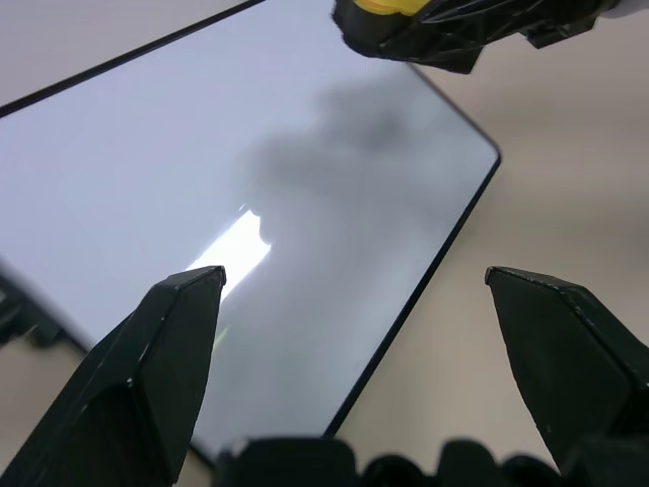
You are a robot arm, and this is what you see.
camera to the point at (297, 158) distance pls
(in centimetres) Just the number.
22.7
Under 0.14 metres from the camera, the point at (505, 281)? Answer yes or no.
Yes
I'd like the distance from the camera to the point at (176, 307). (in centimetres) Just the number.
7.2
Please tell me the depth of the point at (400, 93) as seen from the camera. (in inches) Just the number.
11.3
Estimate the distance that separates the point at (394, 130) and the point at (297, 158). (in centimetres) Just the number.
8.1
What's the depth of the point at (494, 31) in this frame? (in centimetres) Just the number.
14.8
